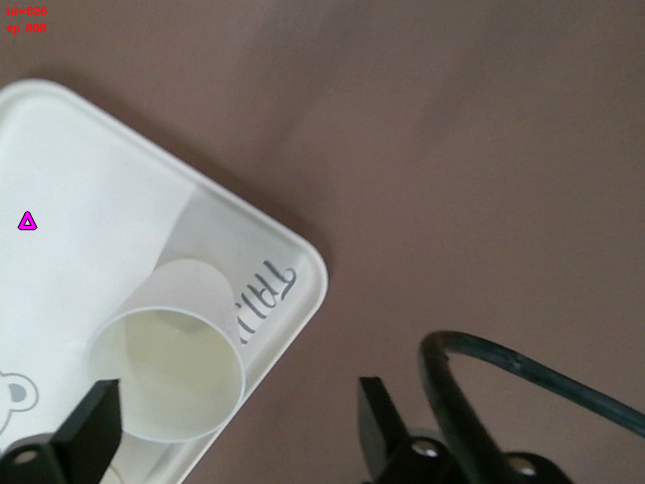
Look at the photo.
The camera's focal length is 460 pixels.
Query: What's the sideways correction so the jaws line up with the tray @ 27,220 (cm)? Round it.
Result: That's 13 cm to the left.
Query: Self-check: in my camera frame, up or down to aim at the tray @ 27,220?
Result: It has to go up to point at the tray @ 27,220.
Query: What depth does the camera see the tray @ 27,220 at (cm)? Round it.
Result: About 28 cm.
